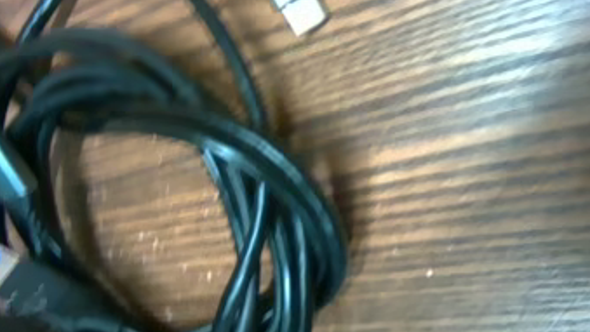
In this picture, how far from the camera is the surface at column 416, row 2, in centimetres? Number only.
12.5
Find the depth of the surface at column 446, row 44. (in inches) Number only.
4.8
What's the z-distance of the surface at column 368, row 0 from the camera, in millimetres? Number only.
131
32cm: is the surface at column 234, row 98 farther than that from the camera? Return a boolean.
false
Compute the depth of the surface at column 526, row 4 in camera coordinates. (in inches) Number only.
4.4
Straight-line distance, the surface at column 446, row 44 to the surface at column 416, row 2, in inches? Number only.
0.5
